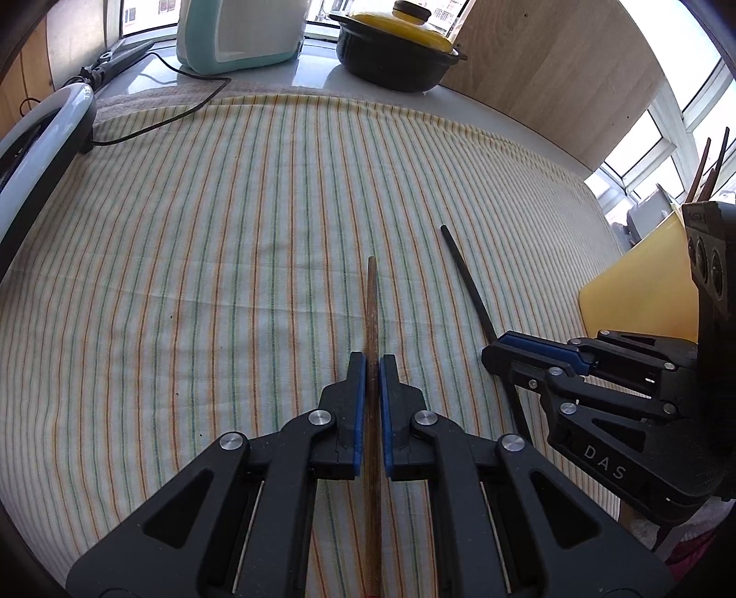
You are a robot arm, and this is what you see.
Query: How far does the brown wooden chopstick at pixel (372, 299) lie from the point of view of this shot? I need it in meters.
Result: I'd estimate 0.143 m.
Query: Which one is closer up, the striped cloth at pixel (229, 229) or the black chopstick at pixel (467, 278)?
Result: The closer one is the striped cloth.
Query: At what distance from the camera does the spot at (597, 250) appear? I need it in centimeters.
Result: 28.9 cm from the camera.
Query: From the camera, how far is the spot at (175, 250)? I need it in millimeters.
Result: Approximately 121 mm.
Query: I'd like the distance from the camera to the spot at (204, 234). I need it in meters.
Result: Around 0.130 m.
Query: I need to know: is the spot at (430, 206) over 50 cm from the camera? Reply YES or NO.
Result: NO
